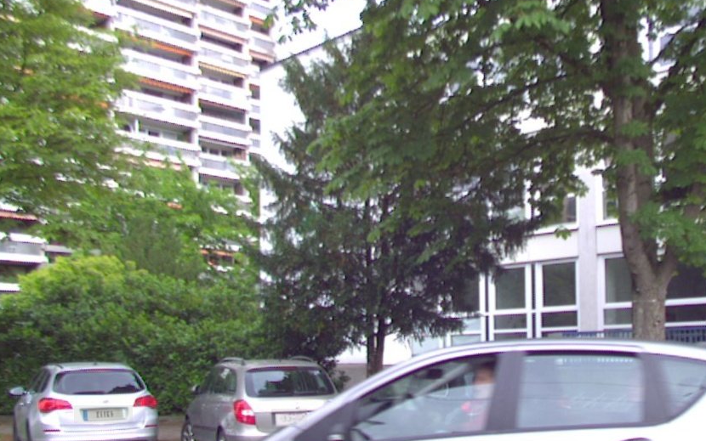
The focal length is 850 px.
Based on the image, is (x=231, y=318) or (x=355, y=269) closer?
(x=355, y=269)

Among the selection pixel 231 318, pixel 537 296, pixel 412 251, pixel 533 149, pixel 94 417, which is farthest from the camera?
pixel 537 296

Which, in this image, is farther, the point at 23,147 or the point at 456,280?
the point at 456,280

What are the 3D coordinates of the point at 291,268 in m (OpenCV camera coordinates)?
(-1.20, 0.95, 17.34)

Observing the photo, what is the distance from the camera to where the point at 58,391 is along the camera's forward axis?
12.1m

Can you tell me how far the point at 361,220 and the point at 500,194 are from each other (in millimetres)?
2890

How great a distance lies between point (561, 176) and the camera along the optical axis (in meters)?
16.1

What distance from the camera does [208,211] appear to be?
54.3 metres

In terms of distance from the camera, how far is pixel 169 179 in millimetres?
55553

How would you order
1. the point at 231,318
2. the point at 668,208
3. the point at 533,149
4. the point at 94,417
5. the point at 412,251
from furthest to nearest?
the point at 231,318 > the point at 412,251 > the point at 533,149 > the point at 94,417 > the point at 668,208

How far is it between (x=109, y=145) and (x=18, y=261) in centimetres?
3632

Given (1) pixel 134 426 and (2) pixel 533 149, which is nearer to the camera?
(1) pixel 134 426

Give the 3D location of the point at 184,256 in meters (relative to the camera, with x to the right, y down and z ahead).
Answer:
(-8.18, 1.79, 43.15)

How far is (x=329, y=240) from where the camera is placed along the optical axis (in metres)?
15.6

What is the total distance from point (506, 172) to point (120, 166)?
8.19m

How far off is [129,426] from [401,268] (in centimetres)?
563

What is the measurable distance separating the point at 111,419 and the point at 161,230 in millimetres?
33312

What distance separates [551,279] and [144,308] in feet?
43.0

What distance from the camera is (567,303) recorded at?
2798 centimetres

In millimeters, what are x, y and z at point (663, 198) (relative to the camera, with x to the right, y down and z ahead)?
(4372, -312, 11648)

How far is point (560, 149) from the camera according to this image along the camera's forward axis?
14.7 meters

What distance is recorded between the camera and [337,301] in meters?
16.4

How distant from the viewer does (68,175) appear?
53.9 feet
